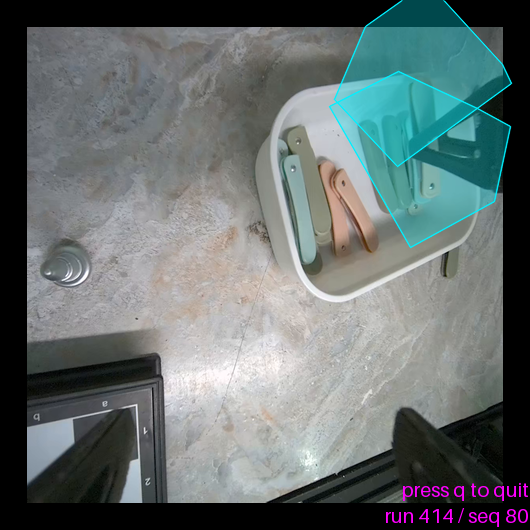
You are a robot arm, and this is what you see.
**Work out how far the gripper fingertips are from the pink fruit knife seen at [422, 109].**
About 285 mm.

